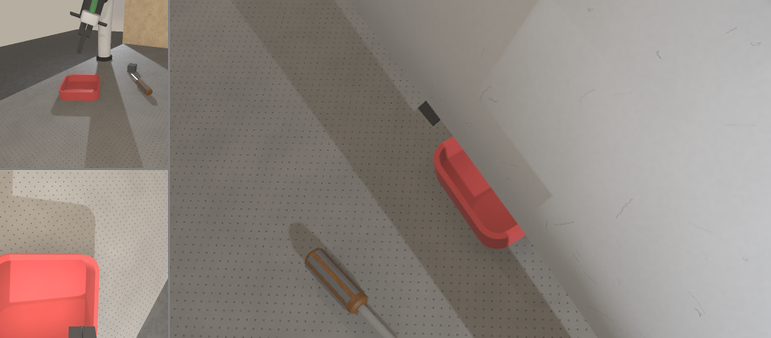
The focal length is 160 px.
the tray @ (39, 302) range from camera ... 23 centimetres
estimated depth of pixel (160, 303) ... 123 centimetres
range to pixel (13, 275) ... 21 centimetres
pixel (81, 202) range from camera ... 25 centimetres
